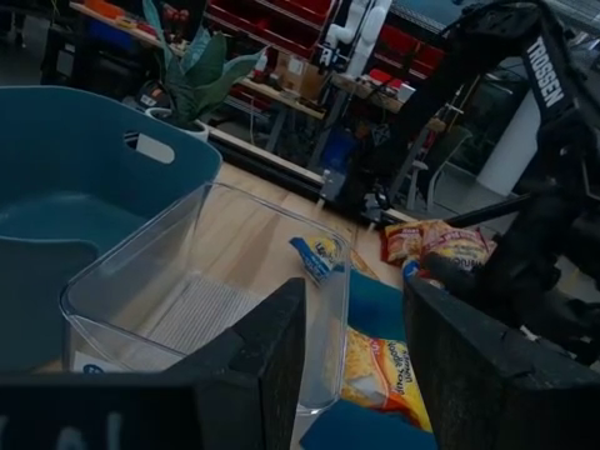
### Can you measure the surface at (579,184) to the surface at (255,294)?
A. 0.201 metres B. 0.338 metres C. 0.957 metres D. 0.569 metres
B

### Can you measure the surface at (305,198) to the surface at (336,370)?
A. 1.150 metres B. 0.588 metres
B

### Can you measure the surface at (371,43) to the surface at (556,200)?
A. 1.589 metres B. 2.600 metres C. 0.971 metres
B

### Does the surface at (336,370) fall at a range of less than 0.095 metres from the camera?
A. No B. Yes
A

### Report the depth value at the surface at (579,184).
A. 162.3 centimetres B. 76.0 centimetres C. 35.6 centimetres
C

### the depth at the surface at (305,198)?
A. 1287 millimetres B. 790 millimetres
B

